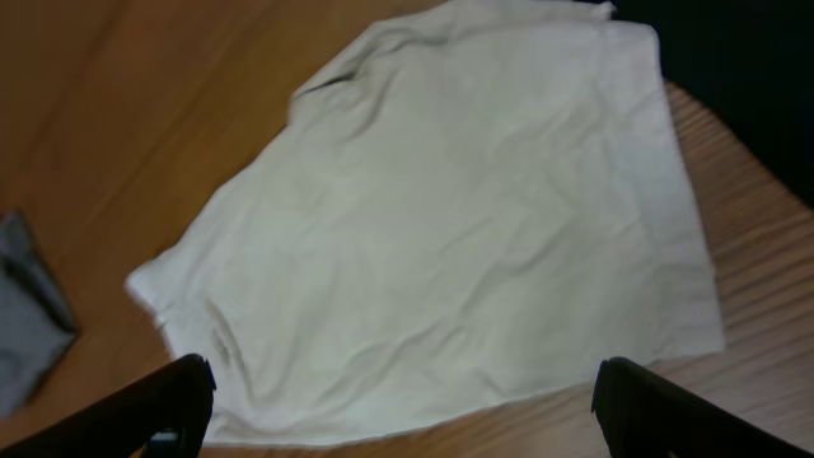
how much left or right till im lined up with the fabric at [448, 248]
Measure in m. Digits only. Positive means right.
0.036
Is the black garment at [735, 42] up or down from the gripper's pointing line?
up
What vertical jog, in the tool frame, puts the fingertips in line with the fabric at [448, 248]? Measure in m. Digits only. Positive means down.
0.089
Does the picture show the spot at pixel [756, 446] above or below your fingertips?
Below.
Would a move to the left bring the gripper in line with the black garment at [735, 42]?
No.
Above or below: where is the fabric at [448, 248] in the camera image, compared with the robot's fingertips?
Above.
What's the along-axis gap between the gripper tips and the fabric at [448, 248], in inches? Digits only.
9.3
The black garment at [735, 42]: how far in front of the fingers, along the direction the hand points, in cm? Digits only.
20.3
